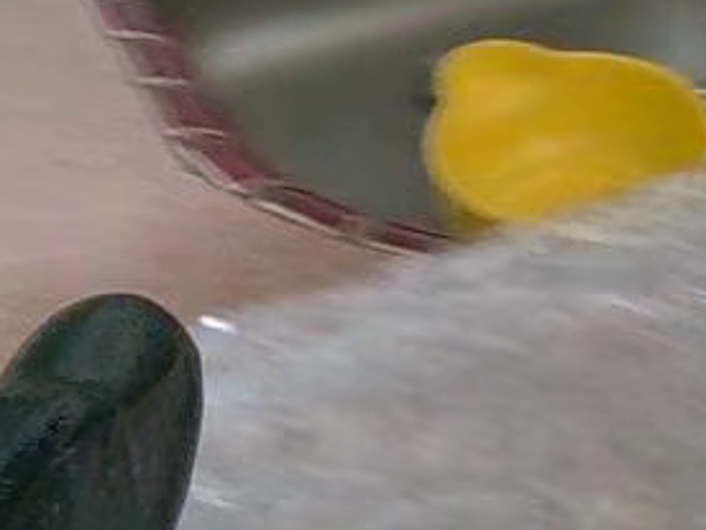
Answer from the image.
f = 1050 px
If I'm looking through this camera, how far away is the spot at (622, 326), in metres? 0.138
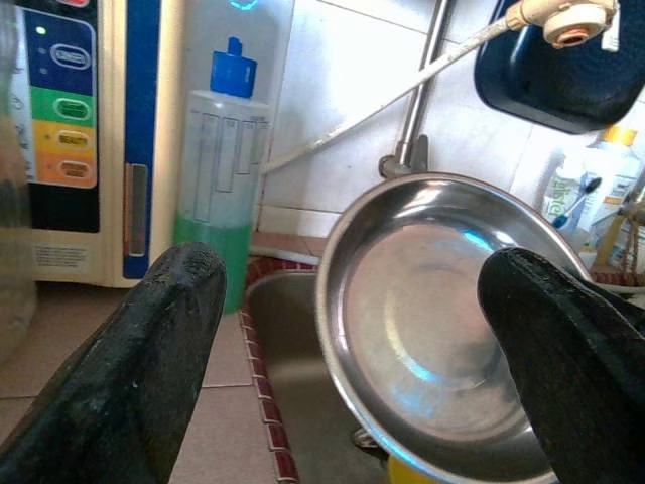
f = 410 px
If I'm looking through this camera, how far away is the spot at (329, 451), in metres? 0.417
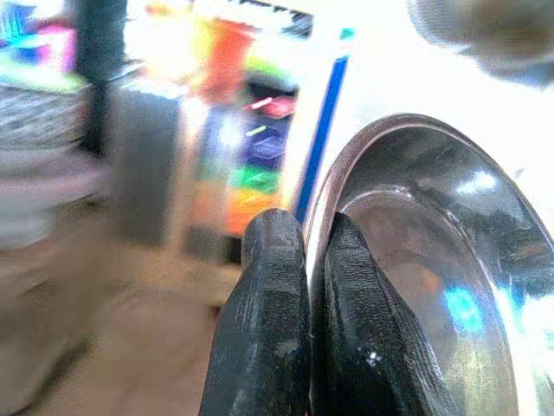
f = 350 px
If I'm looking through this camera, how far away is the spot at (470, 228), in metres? 0.183
